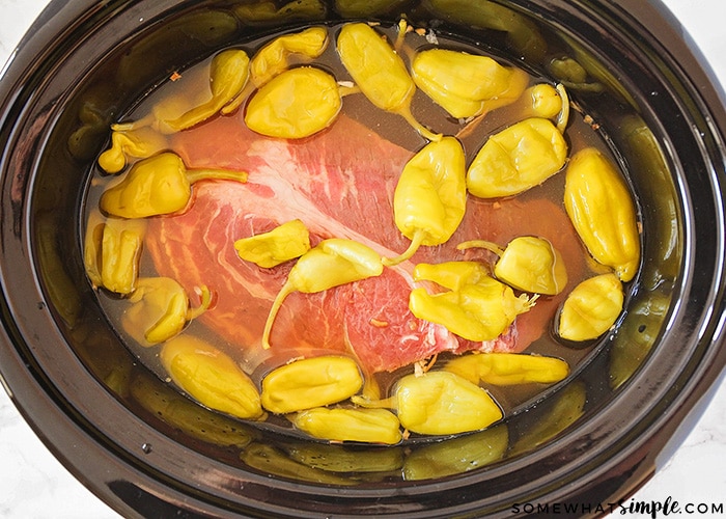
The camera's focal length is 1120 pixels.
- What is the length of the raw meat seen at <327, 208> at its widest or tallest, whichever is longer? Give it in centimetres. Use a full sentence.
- The span of the raw meat seen at <327, 208> along its longest direction is 19.6 cm.
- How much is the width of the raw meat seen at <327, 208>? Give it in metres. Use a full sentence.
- The real width of the raw meat seen at <327, 208> is roughly 0.117 m.
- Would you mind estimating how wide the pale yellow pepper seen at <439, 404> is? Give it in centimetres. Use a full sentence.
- The real width of the pale yellow pepper seen at <439, 404> is roughly 2.9 cm.
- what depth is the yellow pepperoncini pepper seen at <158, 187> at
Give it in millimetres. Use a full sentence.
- The yellow pepperoncini pepper seen at <158, 187> lies at roughly 521 mm from the camera.
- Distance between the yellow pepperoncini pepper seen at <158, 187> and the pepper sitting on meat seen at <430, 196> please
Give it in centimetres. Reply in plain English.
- Straight-line distance, the yellow pepperoncini pepper seen at <158, 187> to the pepper sitting on meat seen at <430, 196>: 12.7 cm.
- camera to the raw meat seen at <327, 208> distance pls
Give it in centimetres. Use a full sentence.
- Seen from the camera, the raw meat seen at <327, 208> lies at a depth of 53.9 cm.
